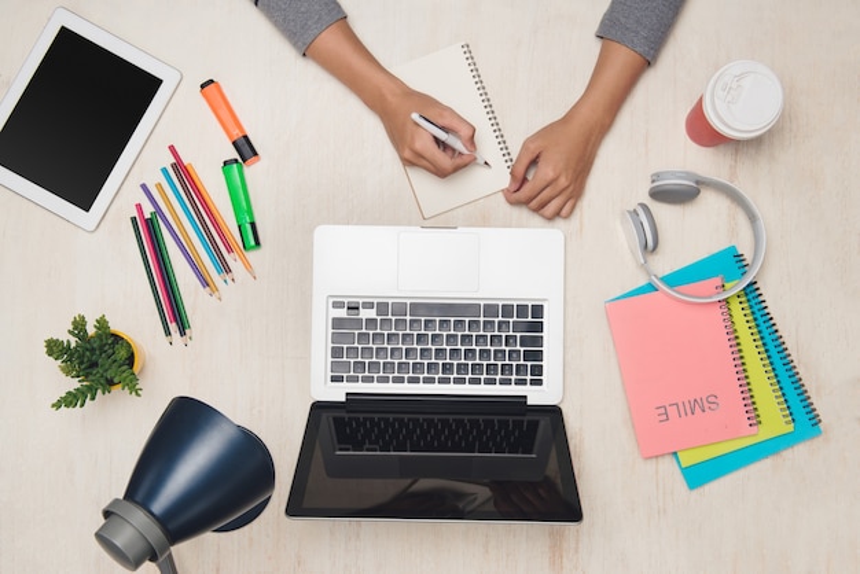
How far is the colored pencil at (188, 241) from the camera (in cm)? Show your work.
Edge pixels: (156, 182), (220, 300)
Physical span parallel to the image plane ≈ 17.9 cm
Span in the image = √((220 - 156)² + (300 - 182)²) = 134 px
Focal length ≈ 640 px
Distance from the camera = focal length · physical span / span in the image = 640 · 17.9 / 134 = 85.5 cm
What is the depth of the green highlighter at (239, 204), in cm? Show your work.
Edge pixels: (229, 159), (254, 250)
Physical span parallel to the image plane ≈ 12.6 cm
Span in the image = √((254 - 229)² + (250 - 159)²) = 94 px
Distance from the camera = focal length · physical span / span in the image = 640 · 12.6 / 94 = 85.8 cm
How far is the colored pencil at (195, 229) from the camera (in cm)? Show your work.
Edge pixels: (162, 167), (227, 282)
Physical span parallel to the image plane ≈ 17.8 cm
Span in the image = √((227 - 162)² + (282 - 167)²) = 132 px
Distance from the camera = focal length · physical span / span in the image = 640 · 17.8 / 132 = 86.3 cm
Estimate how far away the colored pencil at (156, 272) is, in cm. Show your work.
Edge pixels: (136, 203), (174, 326)
Physical span parallel to the image plane ≈ 17.1 cm
Span in the image = √((174 - 136)² + (326 - 203)²) = 129 px
Distance from the camera = focal length · physical span / span in the image = 640 · 17.1 / 129 = 84.8 cm
